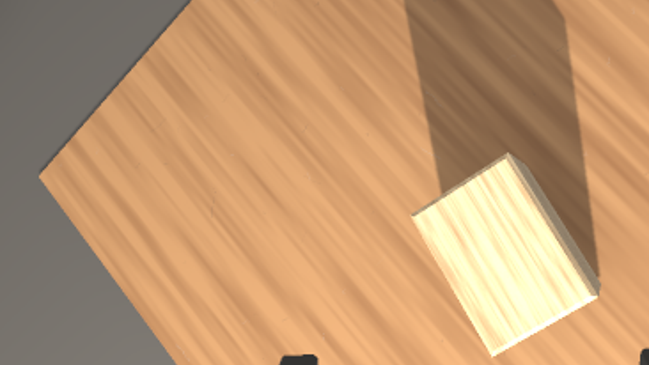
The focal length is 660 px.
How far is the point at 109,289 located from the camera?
1.020 ft

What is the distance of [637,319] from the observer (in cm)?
21.6

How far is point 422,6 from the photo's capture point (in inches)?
10.10

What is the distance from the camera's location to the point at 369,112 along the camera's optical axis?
10.35 inches

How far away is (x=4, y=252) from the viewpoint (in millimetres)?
337

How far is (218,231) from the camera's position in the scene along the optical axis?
0.288m

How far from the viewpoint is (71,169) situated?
0.322m

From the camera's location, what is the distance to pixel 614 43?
8.88 inches

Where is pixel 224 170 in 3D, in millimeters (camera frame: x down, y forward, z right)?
(-5, 289, -41)

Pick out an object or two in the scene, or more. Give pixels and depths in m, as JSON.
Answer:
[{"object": "block", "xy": [506, 254], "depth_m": 0.190}]
